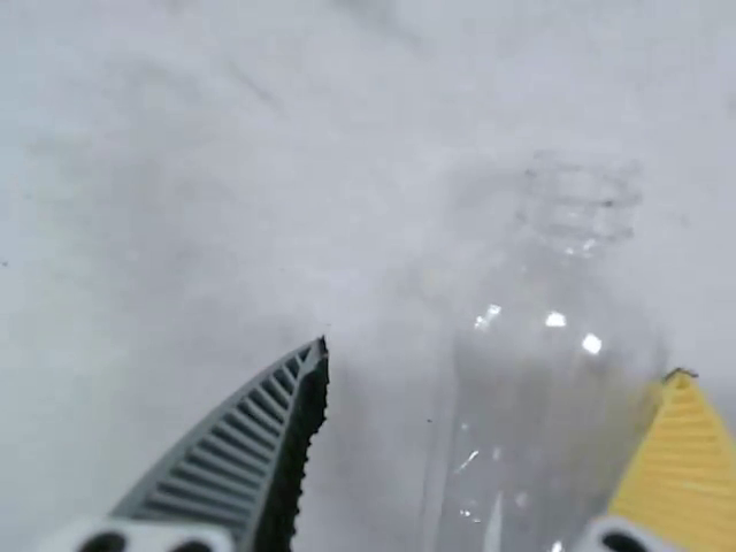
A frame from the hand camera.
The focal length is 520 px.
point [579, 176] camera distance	11.2 cm
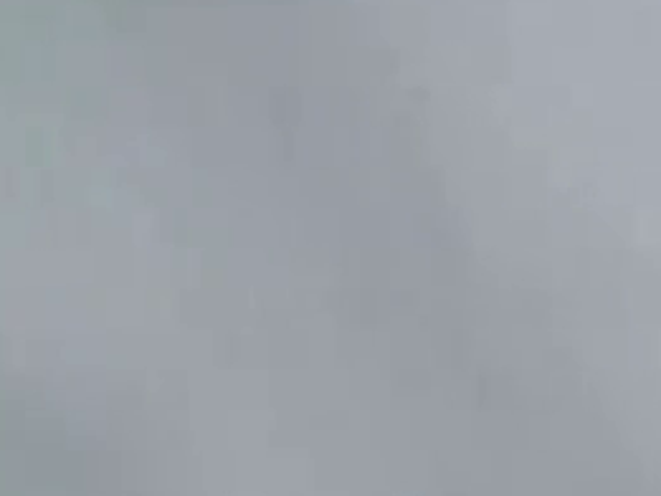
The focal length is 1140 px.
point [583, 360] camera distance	19.9 cm
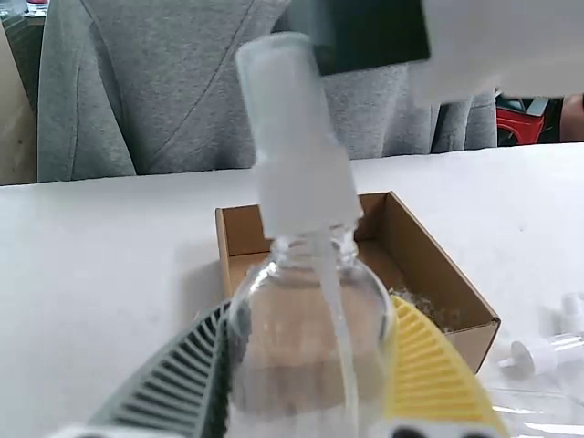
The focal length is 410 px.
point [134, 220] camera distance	43.5 cm
